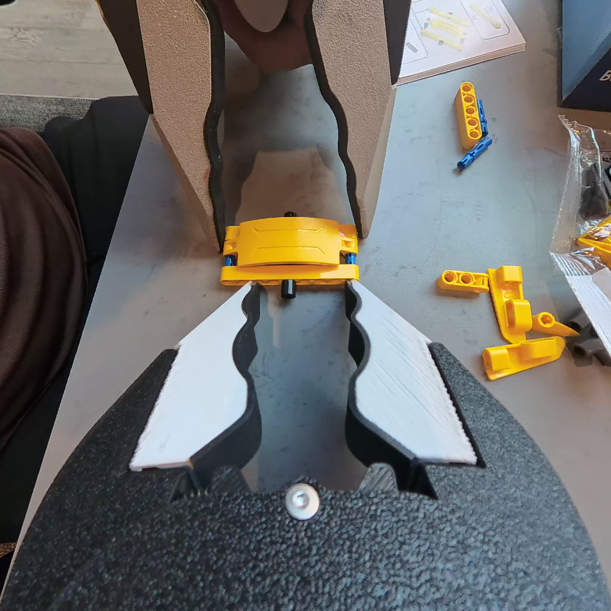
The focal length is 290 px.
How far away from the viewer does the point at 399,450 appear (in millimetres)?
63

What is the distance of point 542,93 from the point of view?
0.180 m

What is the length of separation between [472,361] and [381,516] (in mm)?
115

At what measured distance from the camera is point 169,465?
6.0cm

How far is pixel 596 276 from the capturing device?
137mm

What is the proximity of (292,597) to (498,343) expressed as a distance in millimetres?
143

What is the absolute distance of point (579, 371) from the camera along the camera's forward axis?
13.8cm

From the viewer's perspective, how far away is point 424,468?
0.199 ft

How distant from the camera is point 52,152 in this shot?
0.311 m

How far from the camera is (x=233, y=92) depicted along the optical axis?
193mm

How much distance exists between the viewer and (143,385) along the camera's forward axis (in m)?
0.078

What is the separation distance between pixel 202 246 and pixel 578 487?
0.212m

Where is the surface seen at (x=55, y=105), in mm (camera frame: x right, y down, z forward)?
(-922, -730, 1100)

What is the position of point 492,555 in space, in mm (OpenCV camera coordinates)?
(29, 39, 44)

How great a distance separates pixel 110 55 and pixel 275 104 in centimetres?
146.6

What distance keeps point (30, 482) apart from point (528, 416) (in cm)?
33.9

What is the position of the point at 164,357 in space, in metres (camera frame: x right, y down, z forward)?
(-0.043, 0.016, 0.089)

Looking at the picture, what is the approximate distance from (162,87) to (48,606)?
0.148 meters
